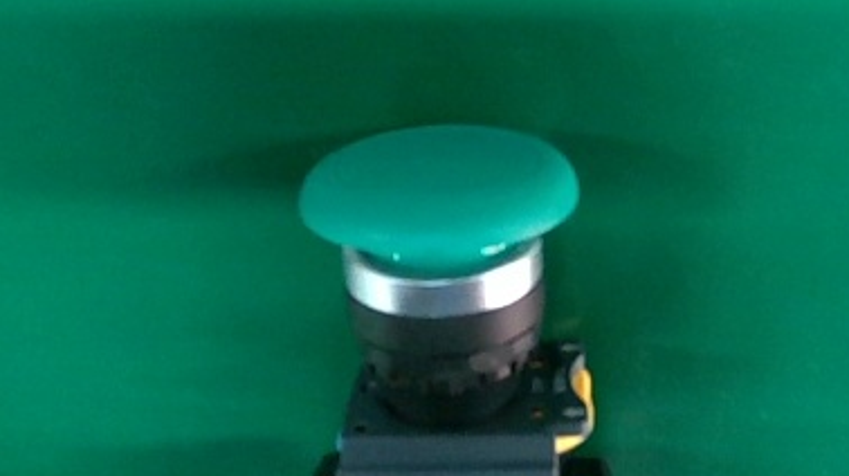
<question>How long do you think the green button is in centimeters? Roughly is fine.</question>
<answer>Approximately 4 centimeters.</answer>
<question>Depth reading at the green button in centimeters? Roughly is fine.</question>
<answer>Approximately 12 centimeters.</answer>
